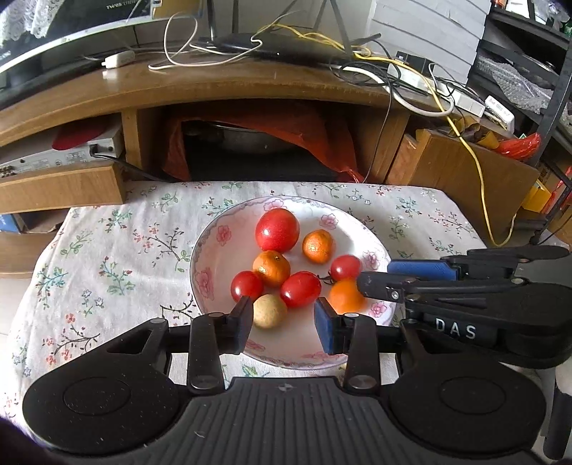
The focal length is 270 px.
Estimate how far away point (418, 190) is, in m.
0.388
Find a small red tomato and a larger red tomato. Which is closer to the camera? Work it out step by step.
Small red tomato: at (300, 289), depth: about 21.5 cm
Larger red tomato: at (277, 233), depth: about 24.2 cm
Depths: 21.5 < 24.2
Closer: small red tomato
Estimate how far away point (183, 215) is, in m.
0.297
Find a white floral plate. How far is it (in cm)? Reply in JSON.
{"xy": [227, 249], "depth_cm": 25.3}
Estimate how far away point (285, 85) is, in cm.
27.2
